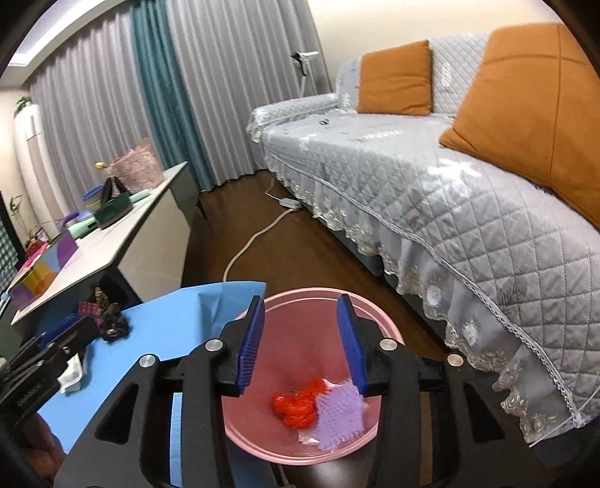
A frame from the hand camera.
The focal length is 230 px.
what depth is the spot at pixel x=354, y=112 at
123.1 cm or so.
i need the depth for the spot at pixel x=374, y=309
Its depth is about 28.4 cm.
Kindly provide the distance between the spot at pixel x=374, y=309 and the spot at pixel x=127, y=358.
Around 37.1 cm, point to point.
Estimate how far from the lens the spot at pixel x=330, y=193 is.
Approximately 66.9 cm.
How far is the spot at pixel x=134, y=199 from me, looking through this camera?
About 62.8 cm from the camera.
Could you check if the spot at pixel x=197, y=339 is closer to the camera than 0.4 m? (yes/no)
Yes
